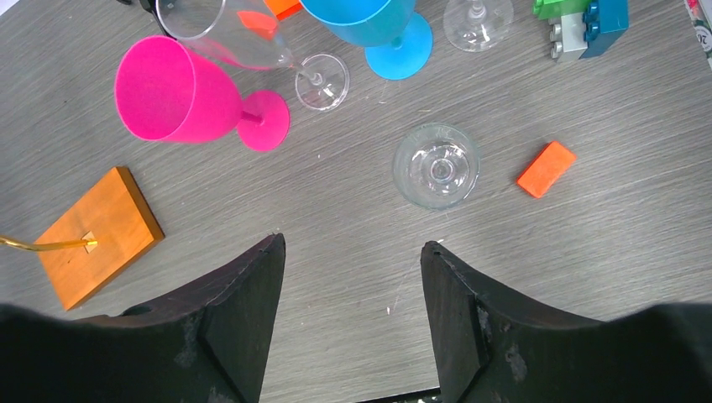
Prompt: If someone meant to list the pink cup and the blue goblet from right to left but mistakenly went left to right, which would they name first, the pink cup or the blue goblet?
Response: the pink cup

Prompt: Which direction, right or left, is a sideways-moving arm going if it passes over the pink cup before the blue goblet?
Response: right

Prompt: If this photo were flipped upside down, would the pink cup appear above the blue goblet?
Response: yes

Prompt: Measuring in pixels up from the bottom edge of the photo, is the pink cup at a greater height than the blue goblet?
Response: no

